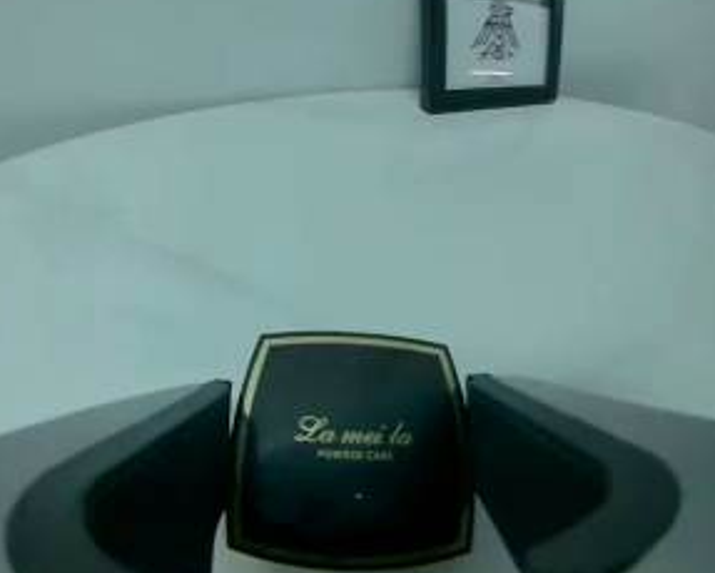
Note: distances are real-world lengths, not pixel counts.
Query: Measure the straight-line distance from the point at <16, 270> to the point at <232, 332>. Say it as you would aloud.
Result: five inches
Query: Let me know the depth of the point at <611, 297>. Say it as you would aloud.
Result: seven inches
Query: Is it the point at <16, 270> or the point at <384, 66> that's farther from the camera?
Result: the point at <384, 66>
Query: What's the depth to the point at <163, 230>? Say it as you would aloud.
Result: seven inches
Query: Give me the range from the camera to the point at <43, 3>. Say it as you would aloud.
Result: six inches
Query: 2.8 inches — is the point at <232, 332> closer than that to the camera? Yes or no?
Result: no
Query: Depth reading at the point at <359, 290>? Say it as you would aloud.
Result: seven inches
